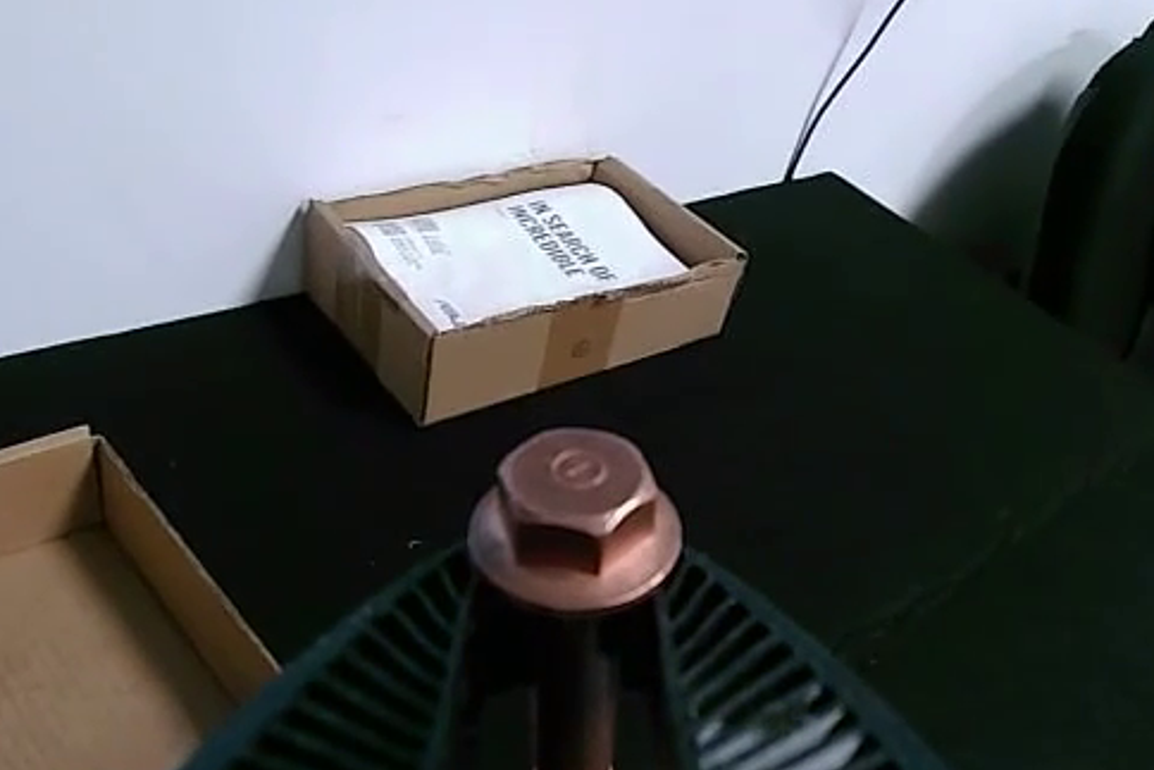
Question: What's the distance from my viewpoint to the cardboard box at (444, 375)? A rough figure will do.
Answer: 45 centimetres

Question: From this vantage point, how far off is the copper hex-flange bolt at (575, 530)? A rough figure will do.
Answer: 11 centimetres

Question: how far is it the cardboard box at (444, 375) to the copper hex-flange bolt at (575, 530)
A rough figure will do.
Answer: 35 centimetres

